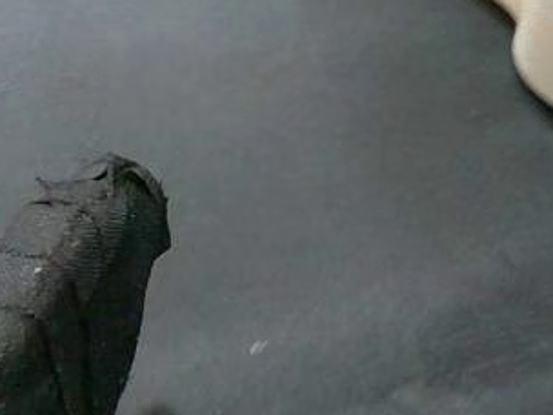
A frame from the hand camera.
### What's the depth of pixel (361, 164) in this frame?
7.4 in.

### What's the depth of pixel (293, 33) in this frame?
9.0 in.

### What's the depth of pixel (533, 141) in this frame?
7.7 in.

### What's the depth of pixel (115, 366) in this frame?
3.4 in.

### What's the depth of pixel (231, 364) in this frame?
6.0 in.

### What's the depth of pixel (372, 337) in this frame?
6.2 in.

